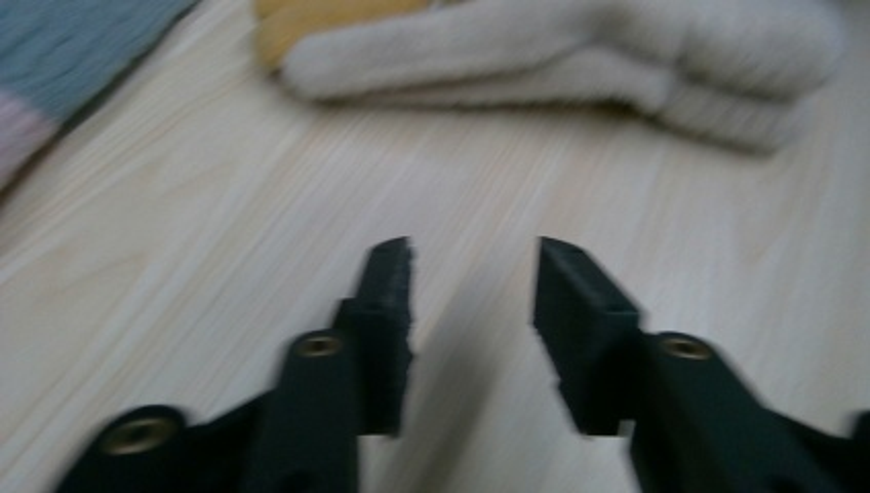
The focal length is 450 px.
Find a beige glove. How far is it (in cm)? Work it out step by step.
Pixel: (575, 50)
Opposite edges: (280, 76), (832, 76)
Size in pixels = 832 - 280 = 552 px
Real size ≈ 19.1 cm
Distance = focal length * real size / size in pixels = 450 * 19.1 / 552 = 15.6 cm
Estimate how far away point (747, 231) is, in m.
0.152
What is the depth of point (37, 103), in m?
0.141
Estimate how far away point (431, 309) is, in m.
0.133
